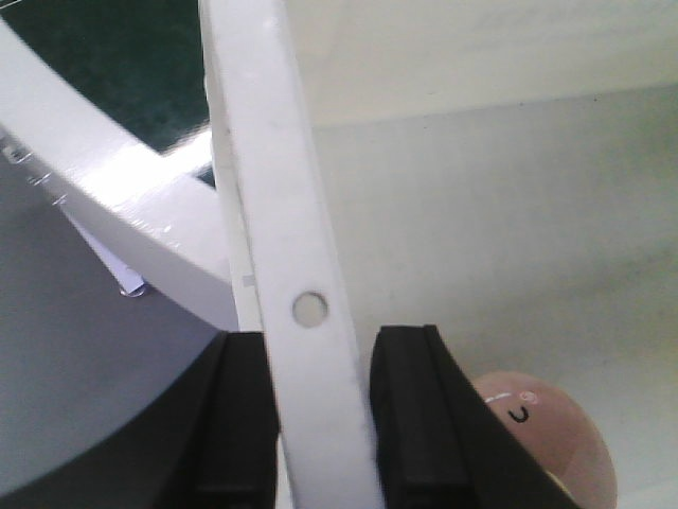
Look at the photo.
Along the optical axis, the spot at <467, 243> is offset behind the spot at <300, 227> by 260 millimeters.
The camera sees the spot at <649, 185> at a depth of 368 millimeters.
When the spot at <643, 85> and the spot at <251, 172> are compared by camera distance, the farther is the spot at <643, 85>.
The distance from the camera to the spot at <278, 47> comes out to 106 millimeters.
